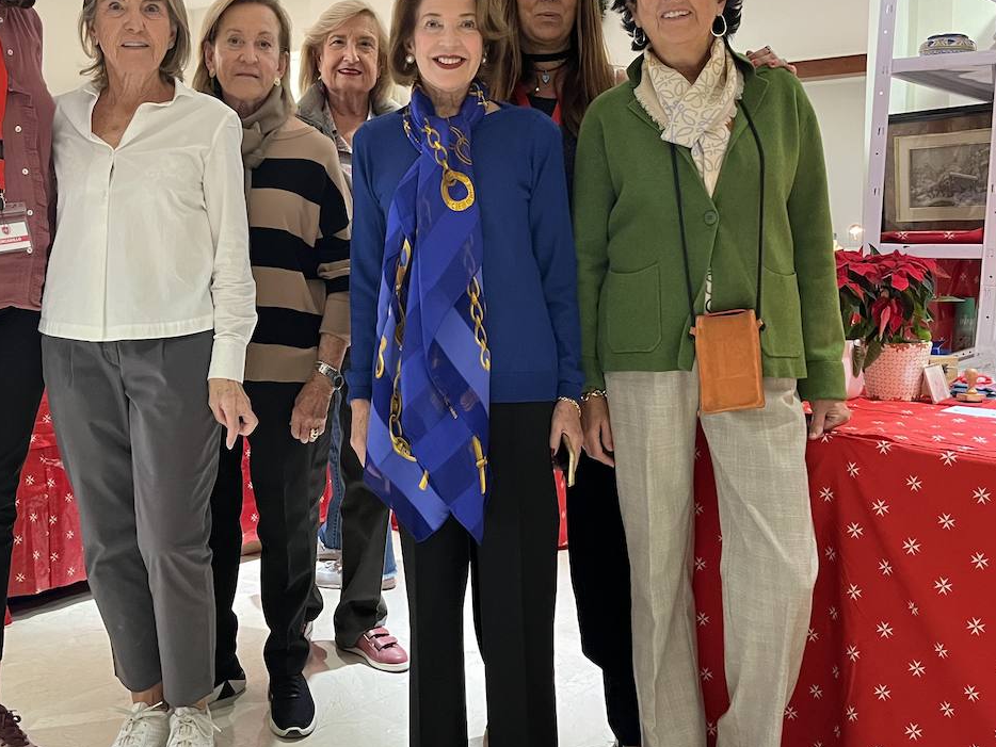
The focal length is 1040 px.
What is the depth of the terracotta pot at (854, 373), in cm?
215.0
